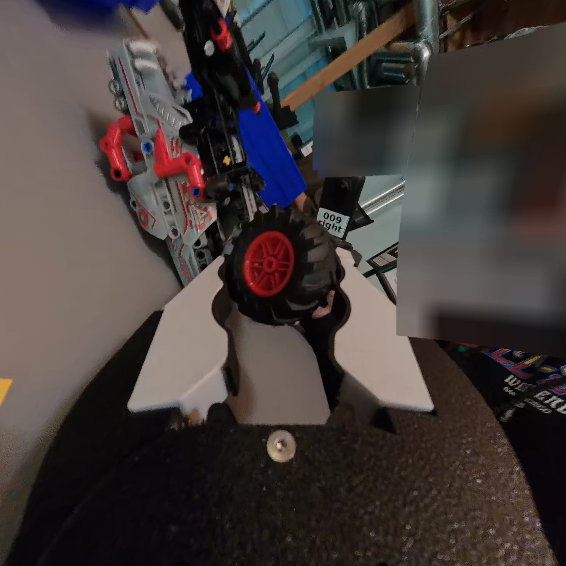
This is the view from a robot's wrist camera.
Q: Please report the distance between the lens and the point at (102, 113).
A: about 17.3 centimeters
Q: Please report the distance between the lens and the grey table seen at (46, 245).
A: about 10.0 centimeters
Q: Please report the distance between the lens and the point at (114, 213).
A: about 14.0 centimeters
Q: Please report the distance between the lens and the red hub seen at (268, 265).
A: about 11.4 centimeters
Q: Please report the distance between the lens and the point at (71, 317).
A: about 9.6 centimeters
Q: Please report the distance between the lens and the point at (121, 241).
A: about 13.6 centimeters
